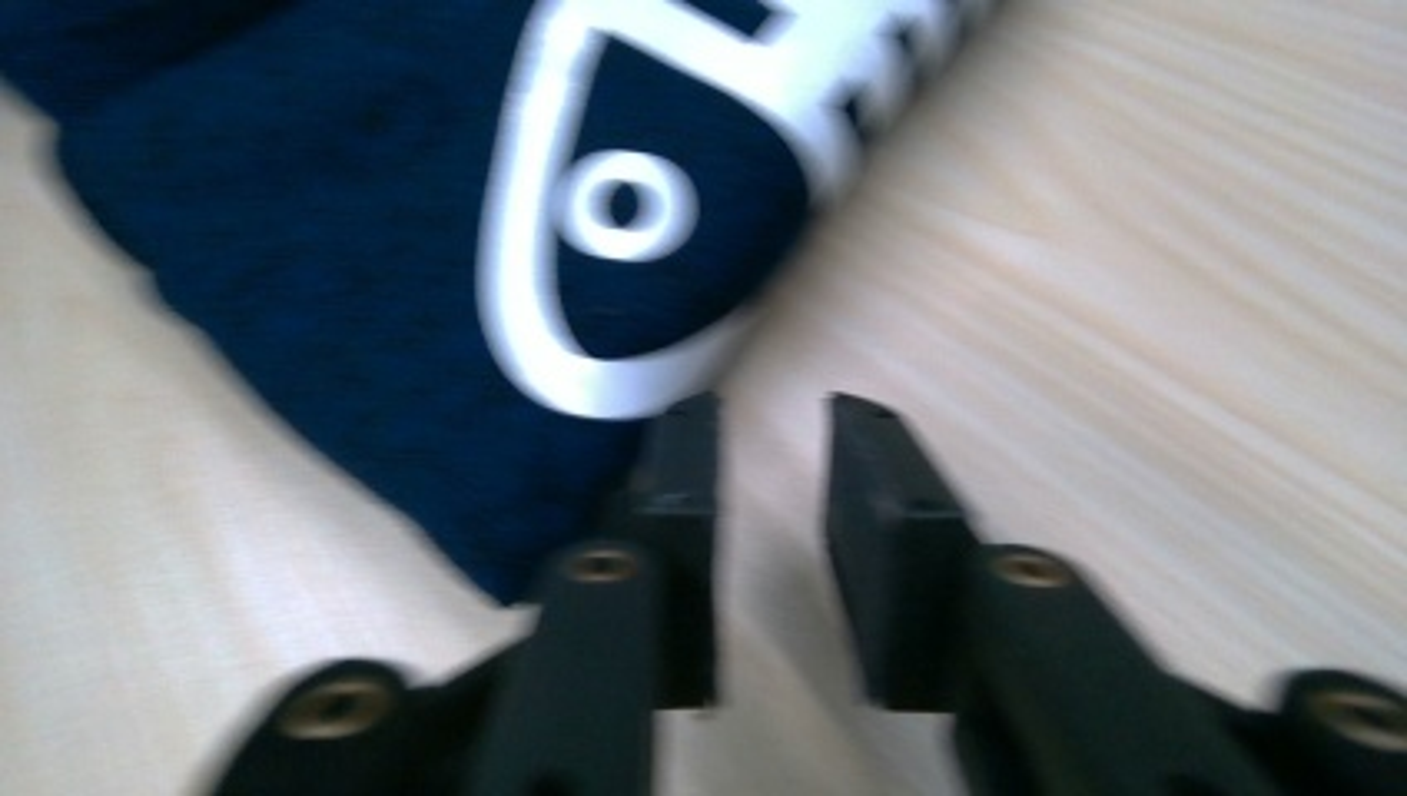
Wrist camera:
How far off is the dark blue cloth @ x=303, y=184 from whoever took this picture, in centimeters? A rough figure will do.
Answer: About 15 centimetres from the camera.
